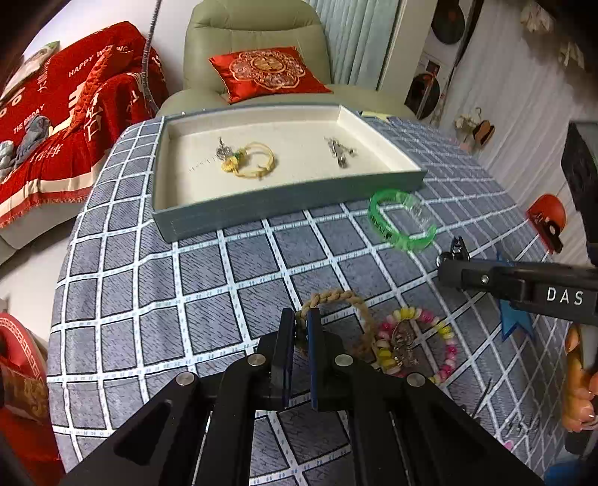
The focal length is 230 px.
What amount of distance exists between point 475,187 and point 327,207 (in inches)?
12.94

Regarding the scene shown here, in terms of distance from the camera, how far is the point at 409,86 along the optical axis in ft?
3.379

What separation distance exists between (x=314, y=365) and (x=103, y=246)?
204 mm

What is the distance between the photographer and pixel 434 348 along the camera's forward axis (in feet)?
0.476

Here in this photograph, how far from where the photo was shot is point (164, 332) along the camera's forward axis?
12.6 centimetres

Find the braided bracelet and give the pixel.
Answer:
(335, 296)

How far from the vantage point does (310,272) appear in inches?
6.71

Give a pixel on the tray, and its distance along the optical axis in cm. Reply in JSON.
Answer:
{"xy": [284, 202], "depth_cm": 18.7}

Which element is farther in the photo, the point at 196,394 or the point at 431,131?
the point at 431,131

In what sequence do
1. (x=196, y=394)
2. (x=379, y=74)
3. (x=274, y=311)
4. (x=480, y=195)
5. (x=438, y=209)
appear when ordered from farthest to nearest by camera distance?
(x=379, y=74) > (x=480, y=195) > (x=438, y=209) > (x=274, y=311) > (x=196, y=394)

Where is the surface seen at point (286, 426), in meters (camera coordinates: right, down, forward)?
(-0.009, 0.098, 0.106)

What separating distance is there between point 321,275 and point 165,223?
124mm

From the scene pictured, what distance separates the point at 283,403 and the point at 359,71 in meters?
1.373

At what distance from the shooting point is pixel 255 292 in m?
0.154

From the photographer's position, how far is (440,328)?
152 millimetres

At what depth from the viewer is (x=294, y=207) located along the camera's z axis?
0.199m

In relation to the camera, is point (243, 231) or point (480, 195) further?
point (480, 195)

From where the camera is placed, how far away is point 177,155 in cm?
23.6

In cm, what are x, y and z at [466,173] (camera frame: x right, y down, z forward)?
(32.8, -16.4, 35.3)
